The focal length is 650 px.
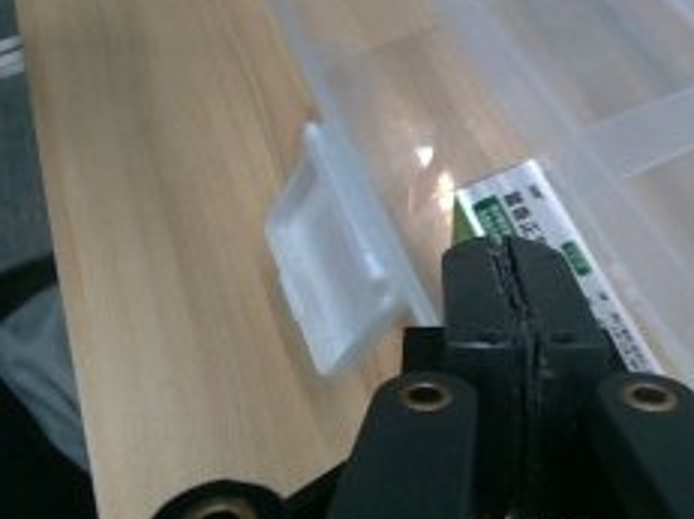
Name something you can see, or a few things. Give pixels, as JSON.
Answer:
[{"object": "green-and-white carton", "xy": [545, 241]}]

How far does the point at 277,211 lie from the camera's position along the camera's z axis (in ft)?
0.810

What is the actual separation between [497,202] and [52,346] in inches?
11.45

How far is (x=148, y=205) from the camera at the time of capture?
0.333 metres

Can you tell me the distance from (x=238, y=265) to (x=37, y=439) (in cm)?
14.5

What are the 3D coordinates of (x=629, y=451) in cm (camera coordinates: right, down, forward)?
(2.8, 1.9, 6.2)

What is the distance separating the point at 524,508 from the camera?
0.268ft

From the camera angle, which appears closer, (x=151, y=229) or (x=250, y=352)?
(x=250, y=352)

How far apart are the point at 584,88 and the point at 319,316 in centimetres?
19.8

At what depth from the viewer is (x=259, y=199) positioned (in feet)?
1.066

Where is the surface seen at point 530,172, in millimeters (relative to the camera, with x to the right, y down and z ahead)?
(56, -27, 193)

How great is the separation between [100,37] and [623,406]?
39.6cm

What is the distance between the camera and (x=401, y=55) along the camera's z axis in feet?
1.165

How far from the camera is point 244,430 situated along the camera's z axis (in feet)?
0.891

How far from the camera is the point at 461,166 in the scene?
0.314 metres

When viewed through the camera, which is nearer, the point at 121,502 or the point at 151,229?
the point at 121,502

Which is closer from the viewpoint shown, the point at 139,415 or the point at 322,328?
the point at 322,328

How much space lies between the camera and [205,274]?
1.015 ft
